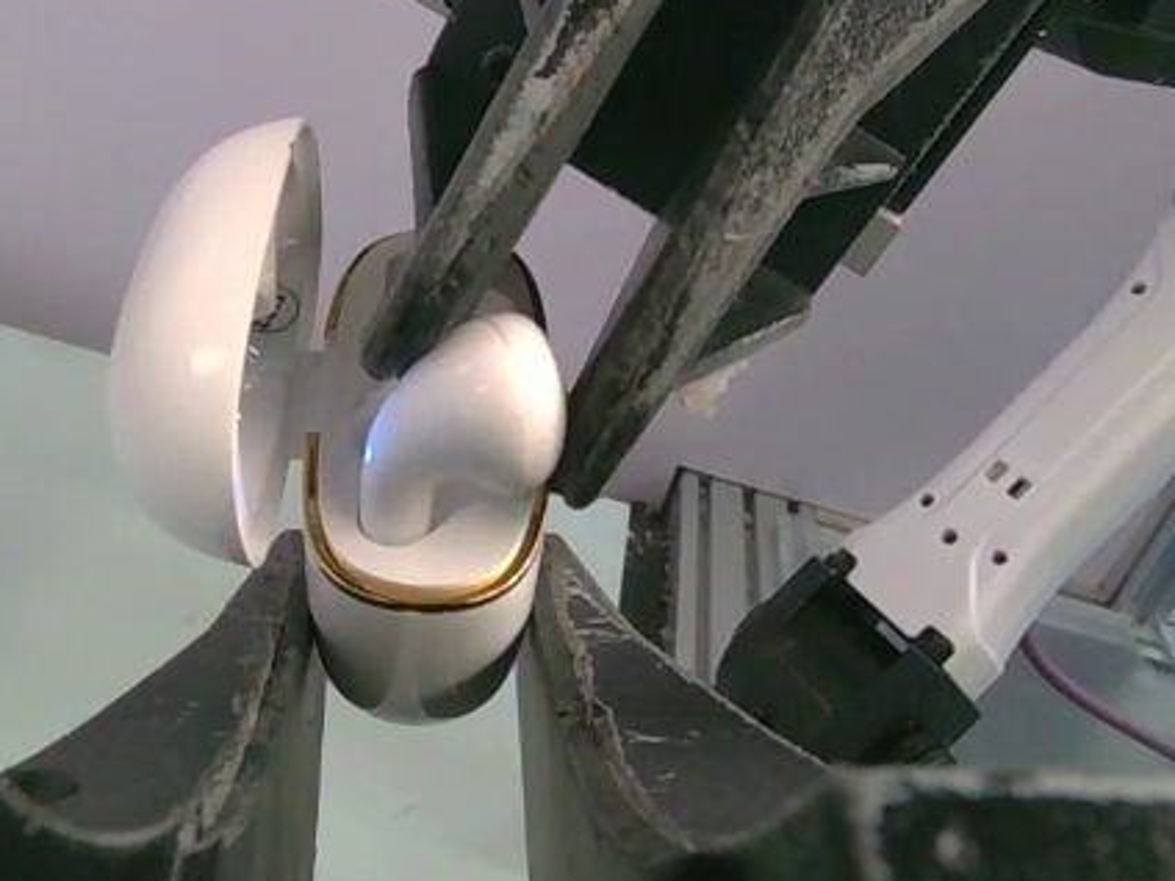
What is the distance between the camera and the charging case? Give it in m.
0.099
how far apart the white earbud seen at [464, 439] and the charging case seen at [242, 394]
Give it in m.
0.019
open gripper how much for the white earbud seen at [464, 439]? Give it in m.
0.013
